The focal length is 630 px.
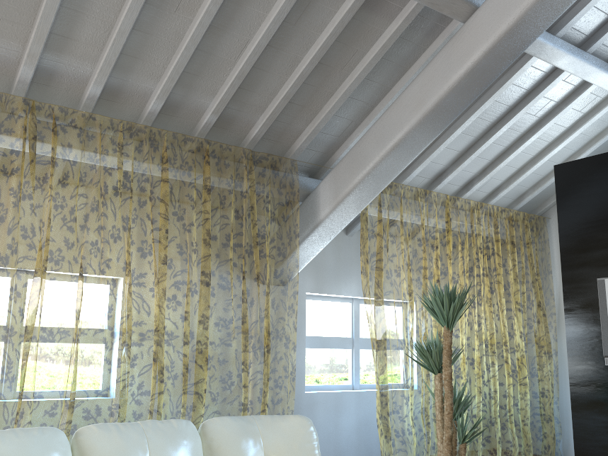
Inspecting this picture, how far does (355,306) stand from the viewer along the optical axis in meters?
6.55

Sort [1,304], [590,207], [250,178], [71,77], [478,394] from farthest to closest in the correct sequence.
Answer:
[478,394], [250,178], [1,304], [590,207], [71,77]

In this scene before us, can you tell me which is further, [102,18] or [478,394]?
[478,394]

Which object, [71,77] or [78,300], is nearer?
[71,77]

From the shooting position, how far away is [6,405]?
841 cm

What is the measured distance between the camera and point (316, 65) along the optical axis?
447 cm

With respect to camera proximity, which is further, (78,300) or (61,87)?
(78,300)

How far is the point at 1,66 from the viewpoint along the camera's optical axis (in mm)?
3806

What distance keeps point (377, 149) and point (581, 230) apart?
179 centimetres

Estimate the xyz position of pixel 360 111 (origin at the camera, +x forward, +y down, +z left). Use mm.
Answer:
(5007, -930, -452)

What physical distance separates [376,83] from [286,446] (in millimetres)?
3102

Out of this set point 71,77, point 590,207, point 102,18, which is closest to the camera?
point 102,18

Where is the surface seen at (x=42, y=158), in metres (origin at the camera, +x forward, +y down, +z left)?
(9.54, -1.06, 4.02)

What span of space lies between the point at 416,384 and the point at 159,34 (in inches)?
365

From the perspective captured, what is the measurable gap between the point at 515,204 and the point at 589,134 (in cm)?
108

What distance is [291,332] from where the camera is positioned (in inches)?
396

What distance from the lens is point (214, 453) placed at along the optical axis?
232 cm

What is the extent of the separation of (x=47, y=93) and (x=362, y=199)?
7.96ft

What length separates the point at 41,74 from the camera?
393 centimetres

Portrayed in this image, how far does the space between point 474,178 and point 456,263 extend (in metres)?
6.78

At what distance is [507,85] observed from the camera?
201 inches

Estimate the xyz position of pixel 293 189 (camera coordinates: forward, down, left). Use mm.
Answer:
(10673, -657, 181)

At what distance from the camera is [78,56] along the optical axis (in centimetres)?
388
